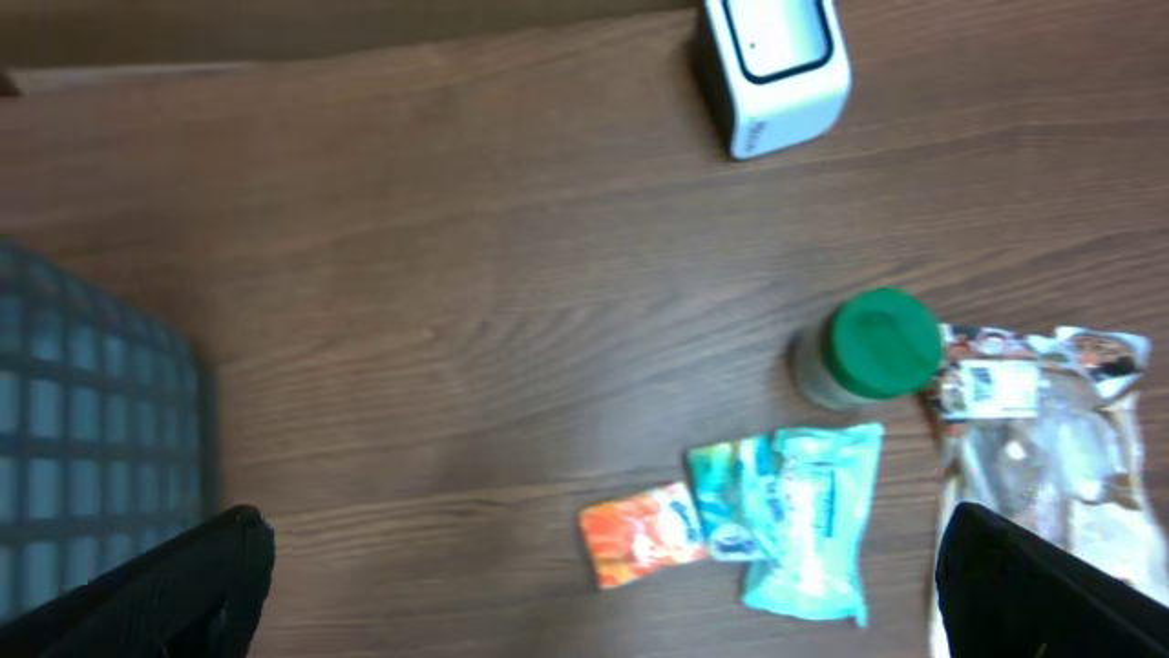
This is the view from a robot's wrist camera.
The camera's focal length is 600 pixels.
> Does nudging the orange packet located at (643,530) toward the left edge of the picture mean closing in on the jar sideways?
no
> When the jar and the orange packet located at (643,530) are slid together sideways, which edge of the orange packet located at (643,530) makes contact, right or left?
right
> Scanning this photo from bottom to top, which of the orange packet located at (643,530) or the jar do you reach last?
the jar
